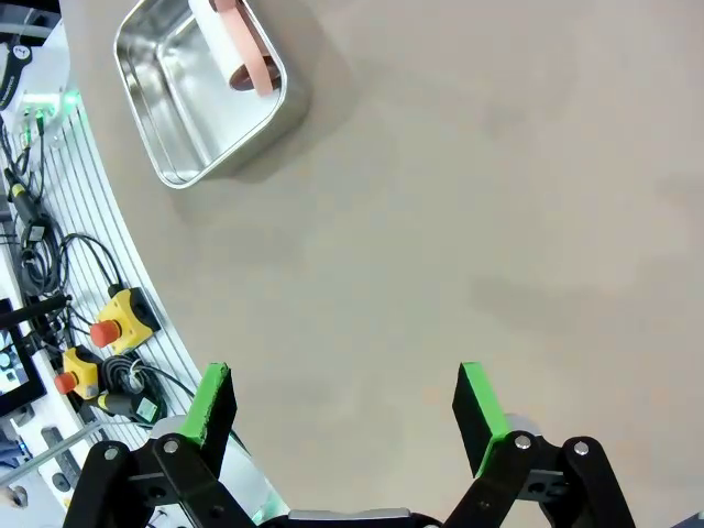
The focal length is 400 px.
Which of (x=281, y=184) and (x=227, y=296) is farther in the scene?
(x=227, y=296)

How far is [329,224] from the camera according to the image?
297mm

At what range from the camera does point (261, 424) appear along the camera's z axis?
1.171 feet

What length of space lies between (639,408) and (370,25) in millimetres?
361

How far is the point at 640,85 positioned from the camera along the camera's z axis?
8.06 inches

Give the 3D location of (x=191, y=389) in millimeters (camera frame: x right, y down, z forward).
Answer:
(-254, 185, 575)

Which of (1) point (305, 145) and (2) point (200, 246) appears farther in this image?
(2) point (200, 246)

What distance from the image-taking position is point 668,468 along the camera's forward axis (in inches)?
9.56

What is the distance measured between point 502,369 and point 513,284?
0.07 m

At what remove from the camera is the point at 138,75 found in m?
0.28

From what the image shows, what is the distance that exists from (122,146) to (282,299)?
237 millimetres

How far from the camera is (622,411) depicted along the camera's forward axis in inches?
9.92

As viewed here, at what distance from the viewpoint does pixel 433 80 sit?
25.2 cm

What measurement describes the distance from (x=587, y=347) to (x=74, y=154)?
31.15 inches

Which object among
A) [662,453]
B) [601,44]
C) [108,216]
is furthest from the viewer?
[108,216]

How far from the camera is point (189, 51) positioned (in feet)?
1.00

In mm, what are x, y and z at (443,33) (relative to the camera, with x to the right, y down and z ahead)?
(64, -168, 242)

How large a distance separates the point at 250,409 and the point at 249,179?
211mm

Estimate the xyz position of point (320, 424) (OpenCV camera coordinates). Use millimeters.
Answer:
(-29, 135, 336)

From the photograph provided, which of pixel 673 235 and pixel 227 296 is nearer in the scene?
pixel 673 235

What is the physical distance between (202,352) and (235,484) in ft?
0.95

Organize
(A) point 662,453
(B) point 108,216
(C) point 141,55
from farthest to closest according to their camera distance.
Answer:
1. (B) point 108,216
2. (C) point 141,55
3. (A) point 662,453

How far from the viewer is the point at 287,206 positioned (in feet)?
1.00
